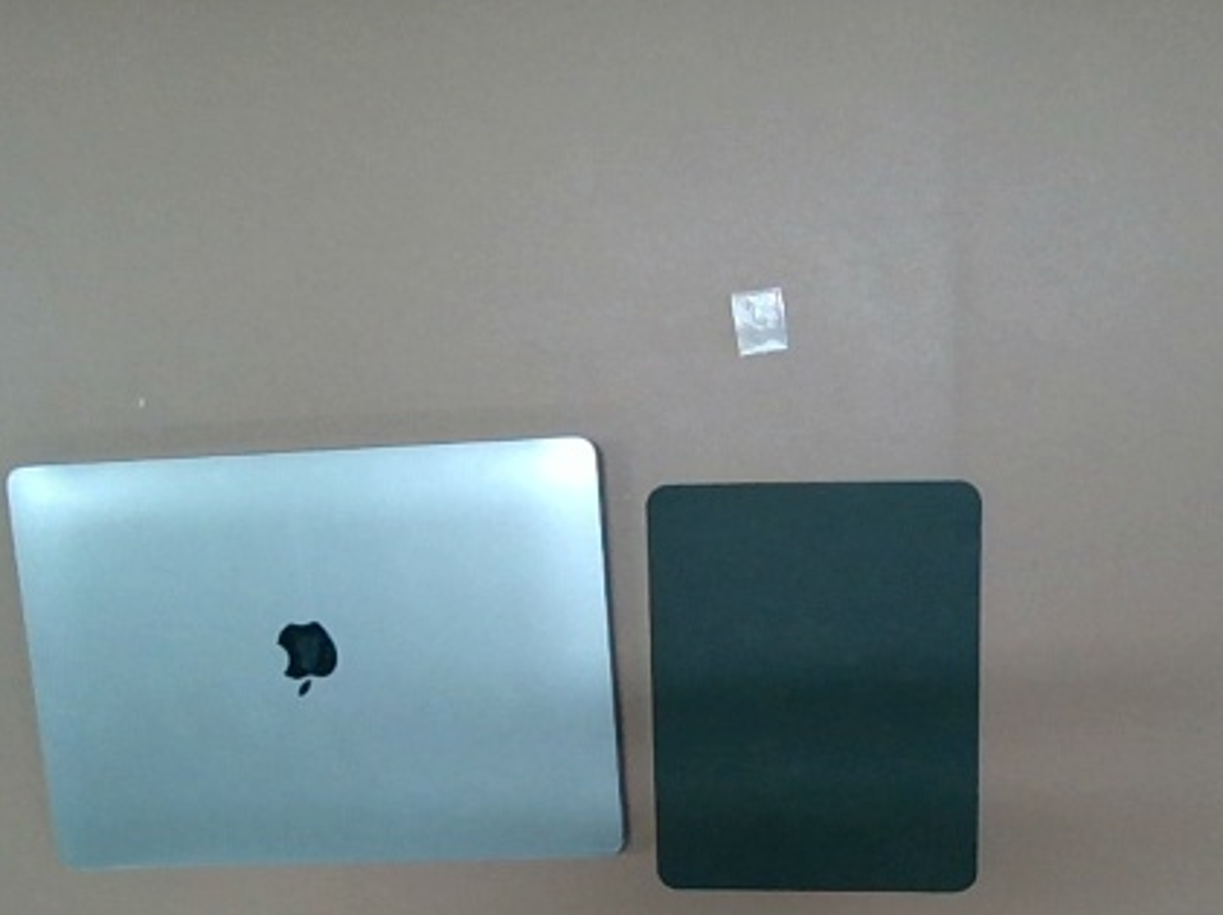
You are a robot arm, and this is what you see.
Is the silver laptop located at (321, 655)'s width under 9 cm? Reply YES or NO.

NO

Estimate depth: the silver laptop located at (321, 655).

56.4 cm from the camera.

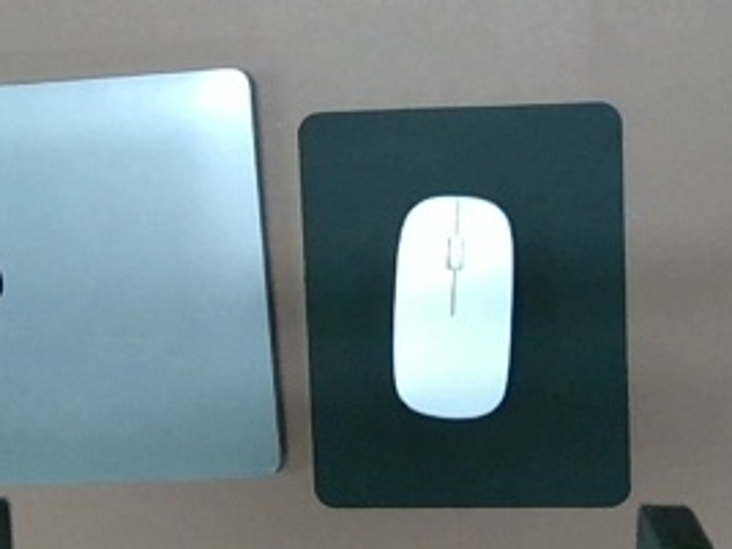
Is the mouse located at (454, 241)'s width under 8 cm? Reply YES or NO.

YES

Estimate depth: the mouse located at (454, 241).

52.0 cm from the camera.

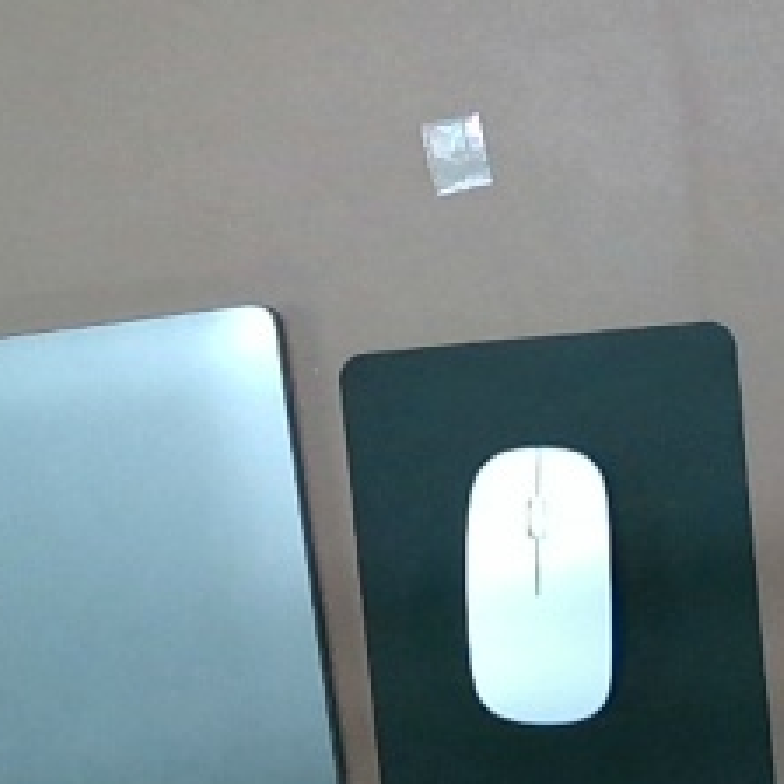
Is the white mouse located at (540, 523)'s width under 9 cm? Reply YES or NO.

YES

Estimate depth: the white mouse located at (540, 523).

53.6 cm from the camera.

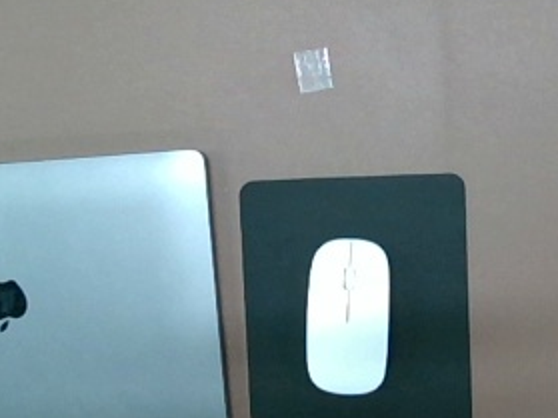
Estimate depth: the mouse located at (349, 299).

54.0 cm from the camera.

